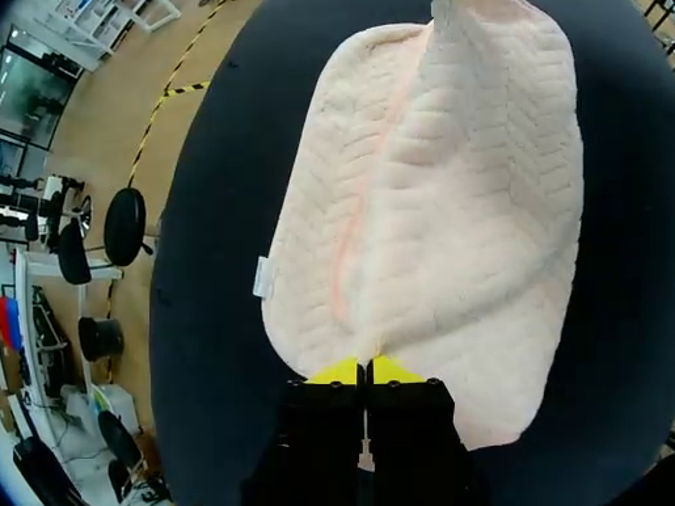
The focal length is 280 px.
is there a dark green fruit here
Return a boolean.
false
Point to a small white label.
(262, 278)
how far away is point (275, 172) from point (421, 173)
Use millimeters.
about 122 mm
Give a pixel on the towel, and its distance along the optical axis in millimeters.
(442, 198), 153 mm
